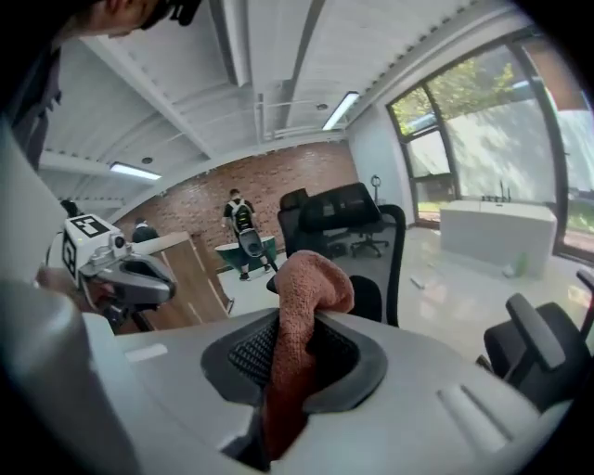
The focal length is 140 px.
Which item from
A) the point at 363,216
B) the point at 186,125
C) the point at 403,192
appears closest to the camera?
the point at 363,216

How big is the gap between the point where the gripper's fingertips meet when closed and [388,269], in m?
0.496

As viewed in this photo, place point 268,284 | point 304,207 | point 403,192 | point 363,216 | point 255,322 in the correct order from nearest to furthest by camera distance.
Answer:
1. point 255,322
2. point 363,216
3. point 304,207
4. point 268,284
5. point 403,192

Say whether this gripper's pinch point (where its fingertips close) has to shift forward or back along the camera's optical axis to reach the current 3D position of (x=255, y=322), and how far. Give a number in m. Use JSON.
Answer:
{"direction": "back", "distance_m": 0.031}

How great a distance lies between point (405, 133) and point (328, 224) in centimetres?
326.2

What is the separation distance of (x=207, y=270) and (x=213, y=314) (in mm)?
420

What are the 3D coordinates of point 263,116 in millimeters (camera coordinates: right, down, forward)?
(-588, -2041, 1882)

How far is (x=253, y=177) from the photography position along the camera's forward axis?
308.6 centimetres

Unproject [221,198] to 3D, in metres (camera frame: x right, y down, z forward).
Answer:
(-1.804, -0.907, 2.988)

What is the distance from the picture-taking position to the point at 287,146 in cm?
310.4

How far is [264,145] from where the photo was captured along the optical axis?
2.991 metres

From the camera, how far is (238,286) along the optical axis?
7.490 feet

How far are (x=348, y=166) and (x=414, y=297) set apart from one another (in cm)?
361.4

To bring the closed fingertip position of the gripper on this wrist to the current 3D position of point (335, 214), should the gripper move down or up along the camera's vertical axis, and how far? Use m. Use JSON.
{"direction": "up", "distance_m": 0.150}

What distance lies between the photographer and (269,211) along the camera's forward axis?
10.780 feet

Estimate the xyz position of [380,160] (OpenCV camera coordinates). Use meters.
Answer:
(1.880, -1.739, 2.669)

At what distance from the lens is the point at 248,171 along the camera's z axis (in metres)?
3.033

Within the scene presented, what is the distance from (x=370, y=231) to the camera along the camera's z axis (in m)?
0.511

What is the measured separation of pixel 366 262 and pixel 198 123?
120.59 inches

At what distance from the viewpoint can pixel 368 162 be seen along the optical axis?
3.042m

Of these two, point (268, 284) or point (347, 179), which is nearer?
point (268, 284)

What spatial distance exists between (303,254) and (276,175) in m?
3.468

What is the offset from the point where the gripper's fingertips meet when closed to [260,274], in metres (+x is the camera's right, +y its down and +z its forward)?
(-0.710, 0.645, 2.453)

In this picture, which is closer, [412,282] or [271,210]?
[412,282]

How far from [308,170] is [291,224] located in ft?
8.188

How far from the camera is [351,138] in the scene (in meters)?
3.264
